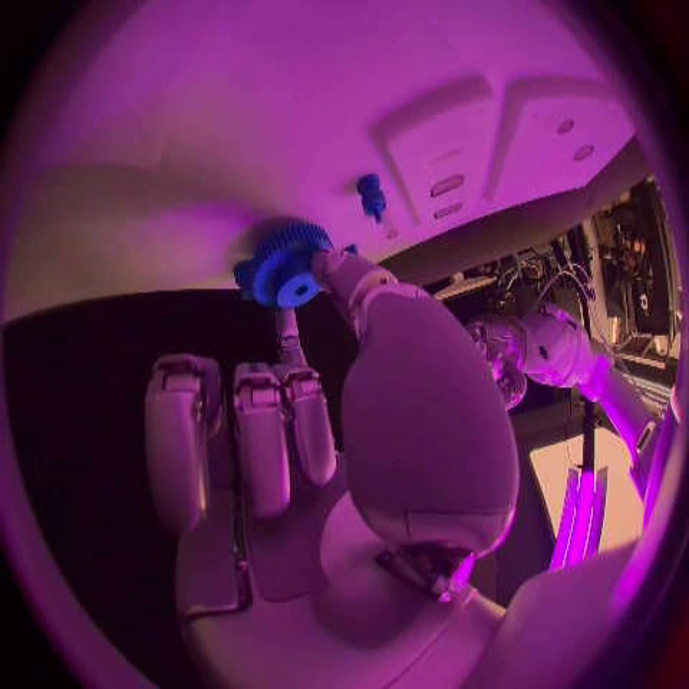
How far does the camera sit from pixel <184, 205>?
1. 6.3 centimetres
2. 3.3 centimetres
1
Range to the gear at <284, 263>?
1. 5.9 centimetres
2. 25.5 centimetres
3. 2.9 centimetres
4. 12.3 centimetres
4
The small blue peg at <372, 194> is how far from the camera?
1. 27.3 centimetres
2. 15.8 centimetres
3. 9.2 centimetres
3
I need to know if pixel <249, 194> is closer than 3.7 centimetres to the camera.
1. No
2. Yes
1
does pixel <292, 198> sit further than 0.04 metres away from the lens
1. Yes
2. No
1
